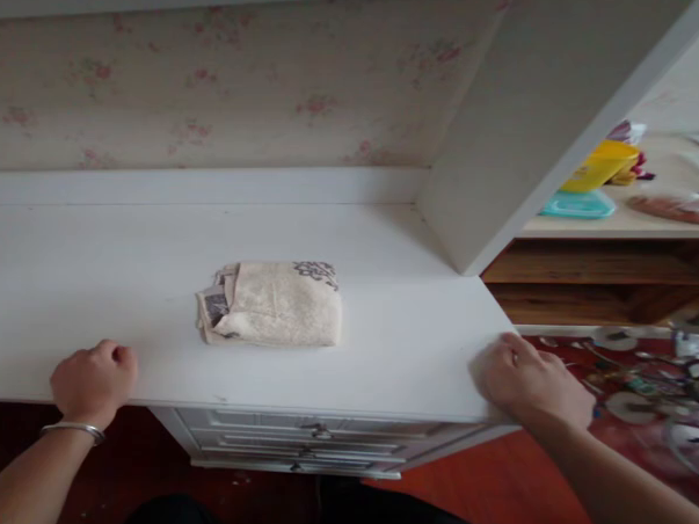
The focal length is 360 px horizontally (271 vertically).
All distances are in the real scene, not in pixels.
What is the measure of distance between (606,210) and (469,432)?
89.9 centimetres

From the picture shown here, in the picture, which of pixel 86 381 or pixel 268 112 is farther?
pixel 268 112

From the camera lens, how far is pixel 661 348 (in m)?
1.677

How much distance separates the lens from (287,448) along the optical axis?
646 millimetres

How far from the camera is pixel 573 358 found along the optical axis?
1.637 meters

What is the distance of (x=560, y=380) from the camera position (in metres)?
0.474

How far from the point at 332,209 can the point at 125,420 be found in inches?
36.05

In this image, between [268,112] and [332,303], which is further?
[268,112]

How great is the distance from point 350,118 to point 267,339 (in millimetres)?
552

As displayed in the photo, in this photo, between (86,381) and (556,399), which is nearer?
(86,381)

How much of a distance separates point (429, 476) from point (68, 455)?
1141 millimetres

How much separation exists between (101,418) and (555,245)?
4.395 feet

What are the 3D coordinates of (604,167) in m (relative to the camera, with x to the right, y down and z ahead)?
(0.567, -0.285, 1.149)

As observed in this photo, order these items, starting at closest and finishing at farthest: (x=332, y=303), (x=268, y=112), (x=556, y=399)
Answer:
(x=556, y=399), (x=332, y=303), (x=268, y=112)

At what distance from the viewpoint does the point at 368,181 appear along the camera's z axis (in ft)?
2.733

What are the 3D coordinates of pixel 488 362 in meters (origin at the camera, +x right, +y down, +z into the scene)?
(0.156, 0.160, 0.496)

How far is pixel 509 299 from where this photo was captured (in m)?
1.672

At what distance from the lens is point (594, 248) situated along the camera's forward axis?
4.672ft

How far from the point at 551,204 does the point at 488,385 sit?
2.634ft

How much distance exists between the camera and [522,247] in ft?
4.134

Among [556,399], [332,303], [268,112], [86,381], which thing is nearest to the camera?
[86,381]

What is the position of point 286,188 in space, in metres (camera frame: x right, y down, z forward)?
(-0.135, -0.206, 0.782)

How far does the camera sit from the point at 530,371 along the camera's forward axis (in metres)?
0.466
